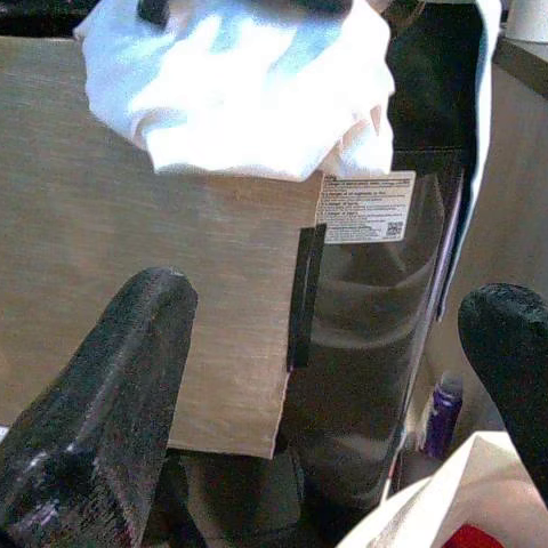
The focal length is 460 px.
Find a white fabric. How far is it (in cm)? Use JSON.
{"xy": [252, 88], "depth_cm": 21.4}
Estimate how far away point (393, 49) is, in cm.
25.9
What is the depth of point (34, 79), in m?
0.256
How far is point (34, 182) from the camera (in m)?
0.286
